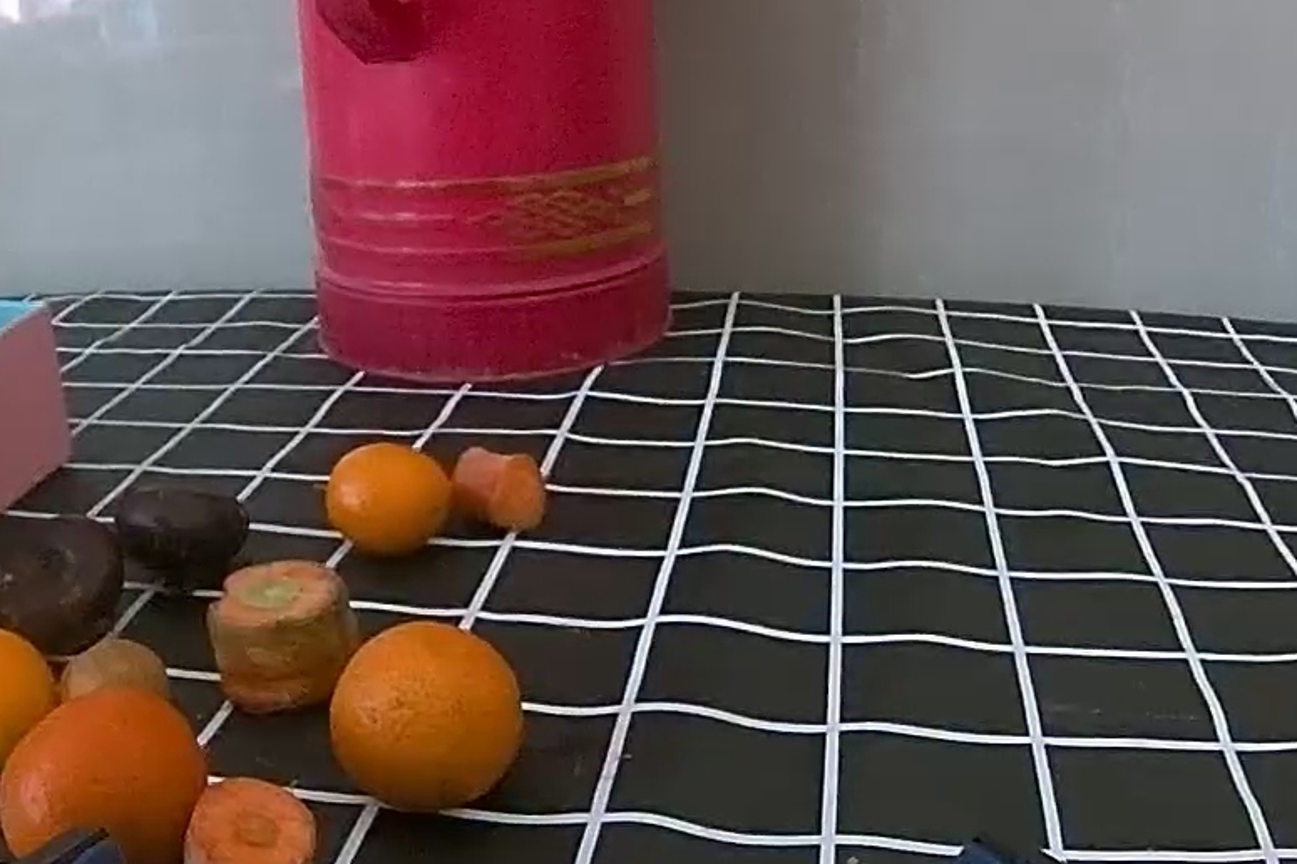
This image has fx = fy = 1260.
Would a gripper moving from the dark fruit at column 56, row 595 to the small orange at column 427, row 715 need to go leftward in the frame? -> No
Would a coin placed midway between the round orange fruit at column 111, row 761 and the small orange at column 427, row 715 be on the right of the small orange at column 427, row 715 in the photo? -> No
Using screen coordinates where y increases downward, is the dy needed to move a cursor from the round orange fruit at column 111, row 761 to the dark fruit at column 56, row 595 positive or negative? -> Negative
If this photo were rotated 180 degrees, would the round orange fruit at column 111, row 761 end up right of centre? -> Yes
